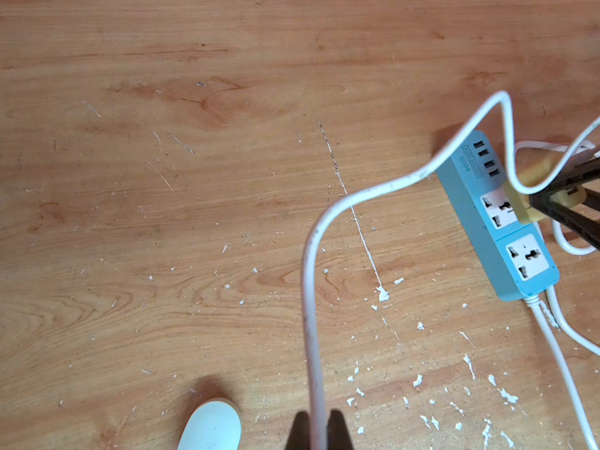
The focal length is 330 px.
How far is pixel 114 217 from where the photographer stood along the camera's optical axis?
0.30 metres

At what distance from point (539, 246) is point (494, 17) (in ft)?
0.98

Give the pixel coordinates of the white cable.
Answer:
(310, 287)

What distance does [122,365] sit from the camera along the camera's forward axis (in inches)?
10.62

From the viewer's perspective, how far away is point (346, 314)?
299mm

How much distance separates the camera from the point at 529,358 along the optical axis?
11.99 inches

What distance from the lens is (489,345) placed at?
30.4 cm

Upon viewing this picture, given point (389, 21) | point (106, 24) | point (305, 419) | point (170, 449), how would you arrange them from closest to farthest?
point (305, 419) < point (170, 449) < point (106, 24) < point (389, 21)

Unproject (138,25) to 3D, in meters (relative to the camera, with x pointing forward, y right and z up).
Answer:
(0.367, -0.168, 0.195)

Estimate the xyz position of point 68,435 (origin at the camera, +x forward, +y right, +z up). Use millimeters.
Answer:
(253, -172, -148)

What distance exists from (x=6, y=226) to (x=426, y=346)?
37.6cm

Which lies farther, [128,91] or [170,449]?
[128,91]

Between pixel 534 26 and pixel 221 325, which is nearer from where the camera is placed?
pixel 221 325

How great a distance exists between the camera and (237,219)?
315mm

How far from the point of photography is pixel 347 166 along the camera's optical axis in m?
0.34

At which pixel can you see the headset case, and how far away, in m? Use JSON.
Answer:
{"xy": [208, 448], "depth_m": 0.235}

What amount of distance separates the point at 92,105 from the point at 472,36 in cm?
43.7

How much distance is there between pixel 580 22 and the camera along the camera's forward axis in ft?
1.47

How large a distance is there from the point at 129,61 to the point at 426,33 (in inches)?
13.26
